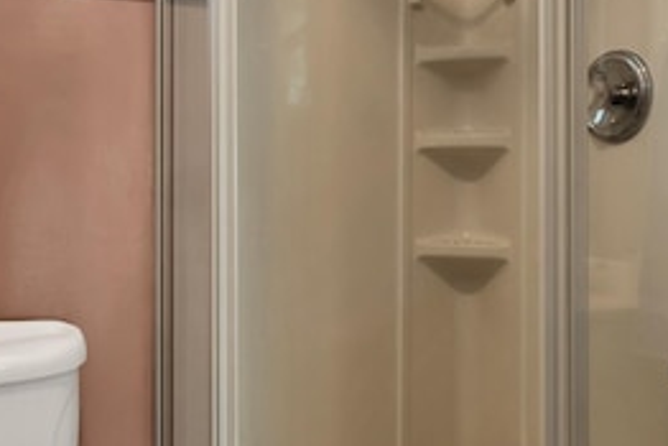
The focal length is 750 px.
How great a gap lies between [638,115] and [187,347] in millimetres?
948

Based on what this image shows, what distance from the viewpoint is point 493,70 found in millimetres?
1864

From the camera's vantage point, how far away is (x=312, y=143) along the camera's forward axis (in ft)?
5.86

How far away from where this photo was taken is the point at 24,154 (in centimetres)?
151

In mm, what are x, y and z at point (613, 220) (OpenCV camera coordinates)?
(373, -7, 1039)

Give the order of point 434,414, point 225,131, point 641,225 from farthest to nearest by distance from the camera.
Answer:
point 434,414 > point 225,131 > point 641,225

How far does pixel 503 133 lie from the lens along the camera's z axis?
1.83 metres

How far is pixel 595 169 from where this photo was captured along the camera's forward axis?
0.98 meters

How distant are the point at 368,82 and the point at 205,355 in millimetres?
799

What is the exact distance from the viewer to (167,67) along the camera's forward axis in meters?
1.57

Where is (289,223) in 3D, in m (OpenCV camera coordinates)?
(-0.11, 0.00, 1.78)

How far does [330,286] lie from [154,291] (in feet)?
1.43

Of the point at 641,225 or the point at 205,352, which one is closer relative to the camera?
the point at 641,225

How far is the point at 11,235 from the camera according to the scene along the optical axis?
1.51 meters

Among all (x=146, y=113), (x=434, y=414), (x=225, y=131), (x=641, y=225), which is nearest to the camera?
(x=641, y=225)

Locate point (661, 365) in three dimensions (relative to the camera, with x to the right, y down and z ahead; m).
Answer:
(0.46, 0.20, 1.12)

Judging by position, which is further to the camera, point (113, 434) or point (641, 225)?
point (113, 434)

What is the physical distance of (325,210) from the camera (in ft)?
6.00

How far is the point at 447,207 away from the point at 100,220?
87cm

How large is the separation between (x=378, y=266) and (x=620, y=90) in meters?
0.96

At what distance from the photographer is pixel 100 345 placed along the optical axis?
5.29ft

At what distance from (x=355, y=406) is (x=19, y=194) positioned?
0.96 meters

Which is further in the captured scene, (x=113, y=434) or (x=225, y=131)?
(x=113, y=434)
